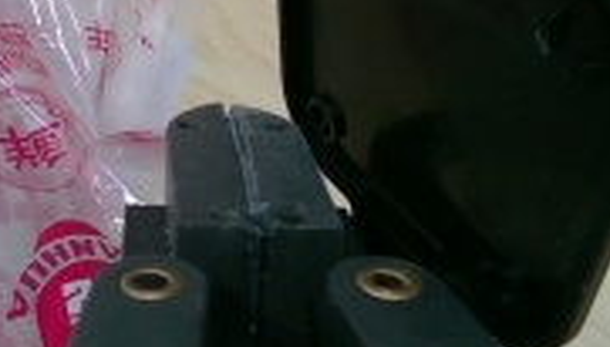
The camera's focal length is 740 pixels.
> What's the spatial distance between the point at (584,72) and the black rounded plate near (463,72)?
2.1 centimeters
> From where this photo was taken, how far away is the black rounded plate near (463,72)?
11.0 centimeters
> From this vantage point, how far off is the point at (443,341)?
6.9 centimeters
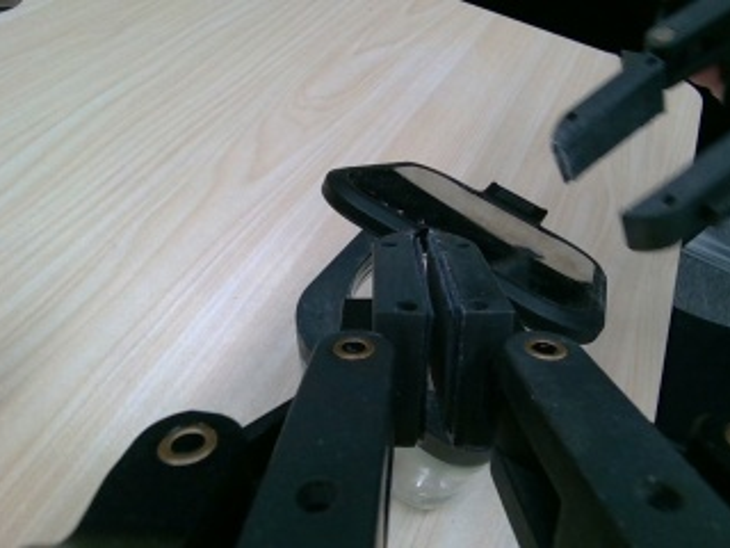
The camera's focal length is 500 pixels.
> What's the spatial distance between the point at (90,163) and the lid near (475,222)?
24.4 centimeters
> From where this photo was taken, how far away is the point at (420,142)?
32.6 centimeters
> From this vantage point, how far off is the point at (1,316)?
22.7 centimeters
